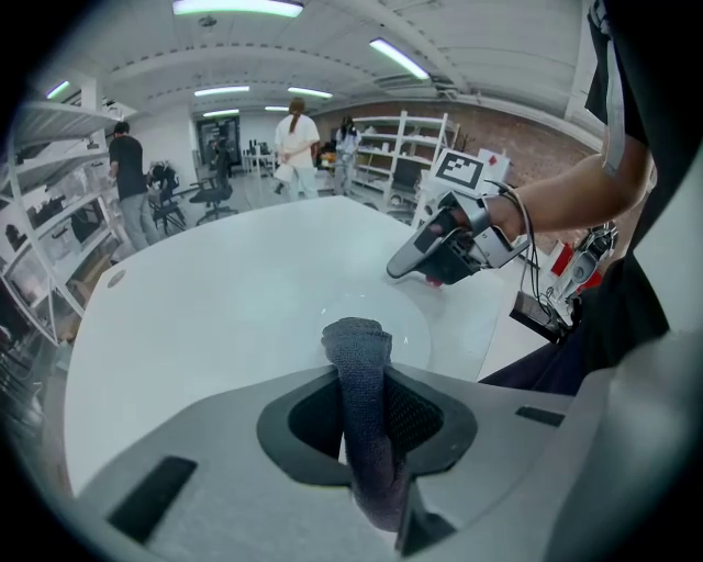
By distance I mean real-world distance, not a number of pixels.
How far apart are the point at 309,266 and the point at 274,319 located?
0.387 ft

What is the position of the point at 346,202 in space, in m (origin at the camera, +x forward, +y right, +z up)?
(0.567, -0.042, 0.278)

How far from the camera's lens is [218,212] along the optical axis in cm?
201.9

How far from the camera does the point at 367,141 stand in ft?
13.069

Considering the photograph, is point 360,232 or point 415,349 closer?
point 415,349

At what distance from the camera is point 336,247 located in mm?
343

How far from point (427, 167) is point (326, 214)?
149.46 inches

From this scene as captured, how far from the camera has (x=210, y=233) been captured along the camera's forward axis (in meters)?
0.308

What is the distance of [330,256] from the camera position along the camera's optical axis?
12.45 inches

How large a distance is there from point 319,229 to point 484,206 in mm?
332

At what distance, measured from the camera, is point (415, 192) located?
334.2 cm

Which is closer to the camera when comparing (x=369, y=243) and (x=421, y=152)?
(x=369, y=243)

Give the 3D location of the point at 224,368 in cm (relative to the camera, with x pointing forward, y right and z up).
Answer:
(14.1, -14.7, -9.8)

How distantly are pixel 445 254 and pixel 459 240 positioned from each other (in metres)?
0.027

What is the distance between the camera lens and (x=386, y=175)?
13.567 ft

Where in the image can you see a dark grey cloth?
(356, 351)

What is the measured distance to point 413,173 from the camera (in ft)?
10.680

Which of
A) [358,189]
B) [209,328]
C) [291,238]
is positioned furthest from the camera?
[358,189]
